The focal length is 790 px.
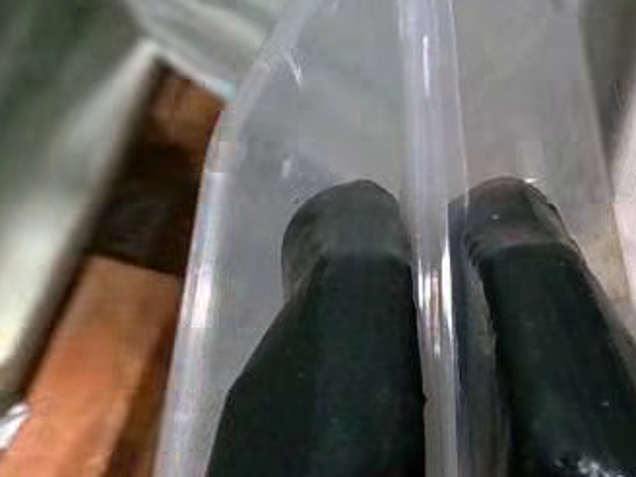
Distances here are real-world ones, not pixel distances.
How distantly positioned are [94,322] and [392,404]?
661 mm

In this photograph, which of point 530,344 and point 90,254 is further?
point 90,254

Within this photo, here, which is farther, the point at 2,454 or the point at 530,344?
the point at 2,454

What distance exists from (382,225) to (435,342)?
1.3 centimetres

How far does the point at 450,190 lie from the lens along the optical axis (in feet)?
0.308

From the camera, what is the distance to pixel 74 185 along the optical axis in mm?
698

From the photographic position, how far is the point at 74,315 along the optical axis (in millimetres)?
696

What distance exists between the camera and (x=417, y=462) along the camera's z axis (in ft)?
0.208

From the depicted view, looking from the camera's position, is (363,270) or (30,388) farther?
(30,388)

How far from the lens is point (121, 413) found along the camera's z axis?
66.2cm

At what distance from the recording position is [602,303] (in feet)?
0.226

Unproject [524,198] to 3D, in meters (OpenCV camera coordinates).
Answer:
(0.024, -0.005, 0.089)

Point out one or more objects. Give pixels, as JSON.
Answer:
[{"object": "clear plastic box", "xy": [381, 18]}]

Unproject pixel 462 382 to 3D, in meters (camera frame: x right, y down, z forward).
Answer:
(0.014, 0.014, 0.076)

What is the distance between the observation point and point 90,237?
27.88 inches

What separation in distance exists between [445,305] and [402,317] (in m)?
0.013

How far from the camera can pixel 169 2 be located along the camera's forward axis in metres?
0.615

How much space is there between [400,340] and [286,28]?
0.109m
